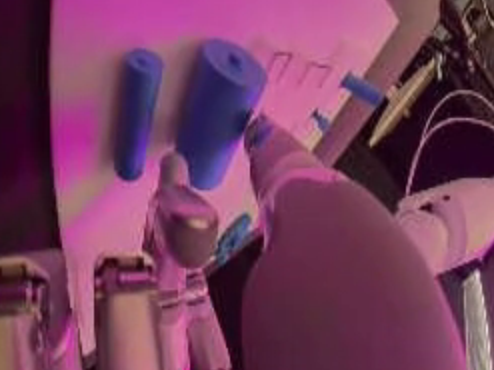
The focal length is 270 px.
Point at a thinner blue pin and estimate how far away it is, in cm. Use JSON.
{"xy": [137, 111], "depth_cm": 9.6}
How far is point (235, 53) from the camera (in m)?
0.119
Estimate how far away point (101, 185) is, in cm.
13.1
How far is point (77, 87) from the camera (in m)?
0.085
